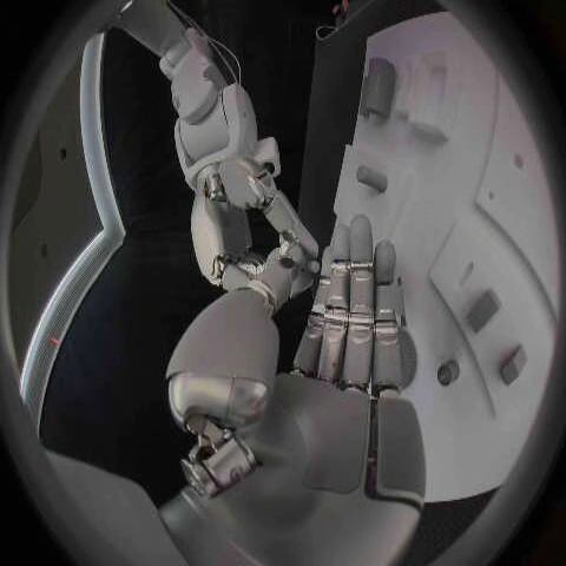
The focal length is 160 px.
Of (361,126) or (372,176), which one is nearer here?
(372,176)

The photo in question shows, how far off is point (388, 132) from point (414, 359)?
21.6 cm

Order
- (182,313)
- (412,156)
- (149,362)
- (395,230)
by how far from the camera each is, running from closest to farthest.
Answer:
1. (412,156)
2. (395,230)
3. (149,362)
4. (182,313)

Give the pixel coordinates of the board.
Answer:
[519,236]

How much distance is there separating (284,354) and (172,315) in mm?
699

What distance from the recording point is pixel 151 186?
102.8 centimetres

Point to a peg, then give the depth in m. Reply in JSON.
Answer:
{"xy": [373, 177], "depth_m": 0.149}

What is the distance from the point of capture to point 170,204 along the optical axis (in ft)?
3.900

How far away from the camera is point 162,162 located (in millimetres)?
901

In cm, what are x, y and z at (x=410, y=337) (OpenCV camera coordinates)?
(13.4, 4.6, 13.7)

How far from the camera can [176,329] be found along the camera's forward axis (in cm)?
77.7

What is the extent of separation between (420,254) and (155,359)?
3.405ft

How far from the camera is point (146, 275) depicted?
1.005 m

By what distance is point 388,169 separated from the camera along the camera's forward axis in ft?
0.482

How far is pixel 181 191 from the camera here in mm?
1106

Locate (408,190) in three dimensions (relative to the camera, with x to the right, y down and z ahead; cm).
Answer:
(13.0, -8.0, 12.9)

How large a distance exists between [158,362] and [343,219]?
94.9 centimetres

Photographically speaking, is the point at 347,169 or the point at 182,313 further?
the point at 182,313

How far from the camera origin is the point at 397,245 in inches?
6.12
